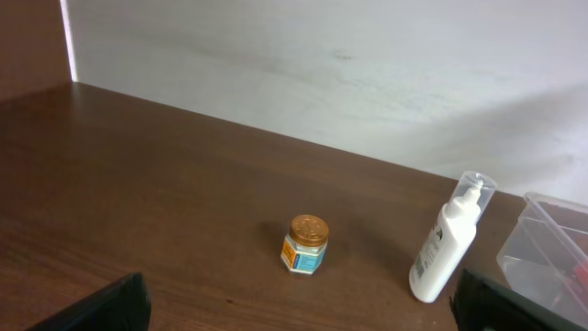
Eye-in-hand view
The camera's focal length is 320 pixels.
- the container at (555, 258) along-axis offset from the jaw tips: 172 millimeters
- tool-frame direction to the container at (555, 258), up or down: down
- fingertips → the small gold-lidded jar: 211 millimeters
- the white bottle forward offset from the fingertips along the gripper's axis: 159 millimeters
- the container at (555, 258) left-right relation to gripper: right
